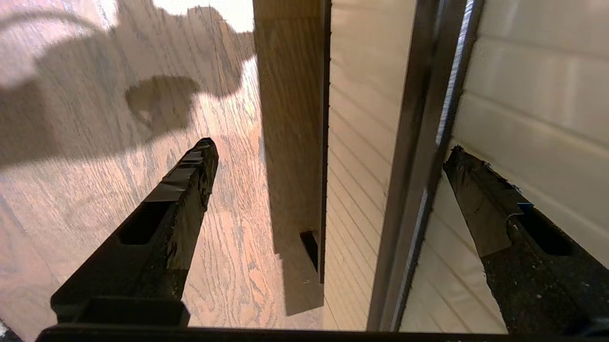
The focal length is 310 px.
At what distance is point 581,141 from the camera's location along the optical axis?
90 millimetres

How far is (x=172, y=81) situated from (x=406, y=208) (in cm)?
30.2

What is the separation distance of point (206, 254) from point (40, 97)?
0.297 meters

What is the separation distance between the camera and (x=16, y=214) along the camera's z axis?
36.4 centimetres

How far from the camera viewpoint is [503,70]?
109 mm

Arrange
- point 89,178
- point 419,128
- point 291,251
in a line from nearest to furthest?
point 419,128, point 89,178, point 291,251

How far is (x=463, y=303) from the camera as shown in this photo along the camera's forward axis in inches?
5.85

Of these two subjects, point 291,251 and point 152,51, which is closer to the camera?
point 152,51

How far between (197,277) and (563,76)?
531mm

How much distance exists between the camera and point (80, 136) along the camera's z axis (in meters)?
0.345

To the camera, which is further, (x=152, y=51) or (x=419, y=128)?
(x=152, y=51)

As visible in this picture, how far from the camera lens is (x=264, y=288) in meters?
0.575

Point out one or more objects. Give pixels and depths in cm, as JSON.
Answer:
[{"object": "dark strip", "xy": [418, 166], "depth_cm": 14.9}]

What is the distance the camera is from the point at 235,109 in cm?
38.9

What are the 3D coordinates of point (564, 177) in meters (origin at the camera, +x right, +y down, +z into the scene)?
(0.082, 0.002, 0.097)

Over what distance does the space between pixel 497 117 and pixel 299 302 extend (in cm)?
59.5

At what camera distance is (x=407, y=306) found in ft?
0.650

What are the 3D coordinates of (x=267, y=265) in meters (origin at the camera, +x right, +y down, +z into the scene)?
(-0.069, 0.167, 0.547)
